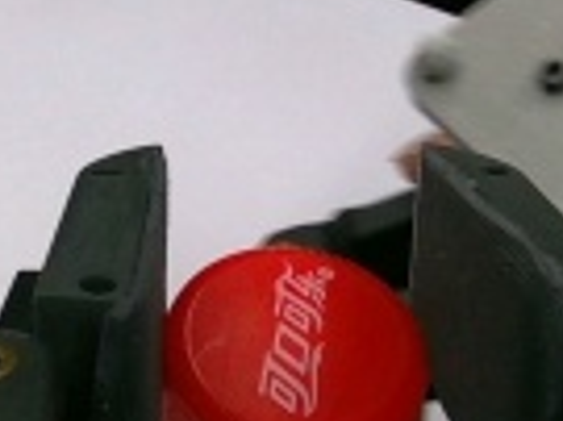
**What's the camera depth reading for point (x=385, y=72)?**
47.6 cm

**depth from camera for point (x=198, y=414)**
9.9 cm

**So which is further, point (x=469, y=181) or point (x=143, y=139)?**
Point (x=143, y=139)

**What's the camera's distance to point (x=373, y=343)?**
10.5 cm

**How far apart, point to point, are point (x=469, y=181) and point (x=143, y=139)?**
33.0 cm

